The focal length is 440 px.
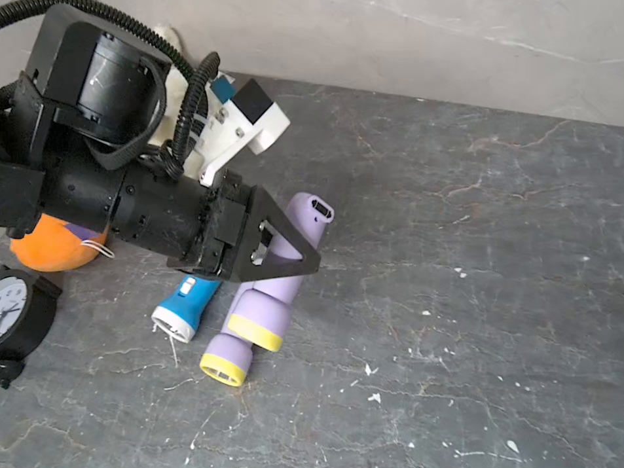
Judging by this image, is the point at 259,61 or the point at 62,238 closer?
the point at 62,238

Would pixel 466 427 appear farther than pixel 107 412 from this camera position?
No

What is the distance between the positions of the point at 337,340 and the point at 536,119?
12.73 inches

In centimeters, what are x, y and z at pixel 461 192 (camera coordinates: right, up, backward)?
(15.9, 4.1, -48.2)

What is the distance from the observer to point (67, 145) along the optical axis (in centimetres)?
23.8

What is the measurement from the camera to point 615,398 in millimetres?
351

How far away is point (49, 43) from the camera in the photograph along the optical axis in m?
0.21

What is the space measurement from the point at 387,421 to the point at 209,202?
0.770 ft

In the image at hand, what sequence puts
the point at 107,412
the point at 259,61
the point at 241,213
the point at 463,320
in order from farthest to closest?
the point at 259,61
the point at 107,412
the point at 463,320
the point at 241,213

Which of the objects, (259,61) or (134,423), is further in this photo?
(259,61)

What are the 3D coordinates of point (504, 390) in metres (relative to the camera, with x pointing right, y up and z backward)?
(0.159, -0.121, -0.371)

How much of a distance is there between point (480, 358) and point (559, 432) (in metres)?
0.07

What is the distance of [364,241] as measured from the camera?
1.574 feet

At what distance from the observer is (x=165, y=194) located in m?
0.27

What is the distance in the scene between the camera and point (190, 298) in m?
0.45

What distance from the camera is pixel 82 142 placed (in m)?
0.24

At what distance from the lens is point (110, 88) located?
0.22 metres

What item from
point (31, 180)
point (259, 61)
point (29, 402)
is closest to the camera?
point (31, 180)

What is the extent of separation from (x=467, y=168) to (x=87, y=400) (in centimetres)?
47.6

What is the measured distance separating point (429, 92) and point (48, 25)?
0.45 metres

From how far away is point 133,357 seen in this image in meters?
0.47

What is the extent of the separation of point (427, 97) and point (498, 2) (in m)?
0.14

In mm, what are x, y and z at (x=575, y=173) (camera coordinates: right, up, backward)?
(267, 57, -462)
